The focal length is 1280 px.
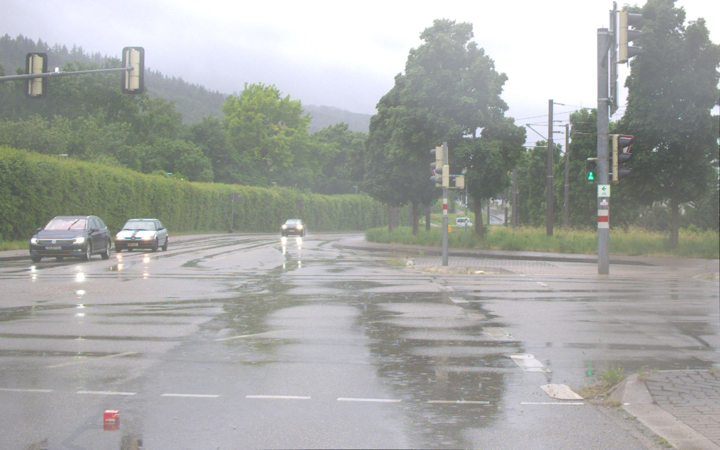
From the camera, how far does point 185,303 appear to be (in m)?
20.3

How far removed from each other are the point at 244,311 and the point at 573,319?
481 cm

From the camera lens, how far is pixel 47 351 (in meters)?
13.4

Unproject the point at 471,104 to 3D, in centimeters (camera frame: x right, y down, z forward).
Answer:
(463, -469, 5224)

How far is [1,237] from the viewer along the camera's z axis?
5168 cm

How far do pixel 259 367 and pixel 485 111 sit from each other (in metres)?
41.4

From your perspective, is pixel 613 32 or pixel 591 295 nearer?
pixel 591 295

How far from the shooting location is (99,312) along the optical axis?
18385 millimetres

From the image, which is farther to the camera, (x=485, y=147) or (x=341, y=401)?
(x=485, y=147)

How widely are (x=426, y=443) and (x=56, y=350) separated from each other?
20.6 feet

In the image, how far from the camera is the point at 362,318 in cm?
1793

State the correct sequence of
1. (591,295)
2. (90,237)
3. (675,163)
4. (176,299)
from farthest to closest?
(675,163), (90,237), (591,295), (176,299)

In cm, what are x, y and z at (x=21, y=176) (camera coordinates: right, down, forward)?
(-1383, -179, 5291)

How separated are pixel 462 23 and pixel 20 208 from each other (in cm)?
1997

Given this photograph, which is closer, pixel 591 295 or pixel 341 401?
pixel 341 401

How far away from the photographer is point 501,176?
5422 centimetres

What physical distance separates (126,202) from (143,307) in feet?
175

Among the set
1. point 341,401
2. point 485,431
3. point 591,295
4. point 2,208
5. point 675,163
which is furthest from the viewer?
point 2,208

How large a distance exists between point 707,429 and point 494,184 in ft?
148

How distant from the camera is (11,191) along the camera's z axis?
171ft

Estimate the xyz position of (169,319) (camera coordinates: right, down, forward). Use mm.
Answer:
(-2522, 1320, 17247)

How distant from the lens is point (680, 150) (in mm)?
45000

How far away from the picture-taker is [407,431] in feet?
28.6
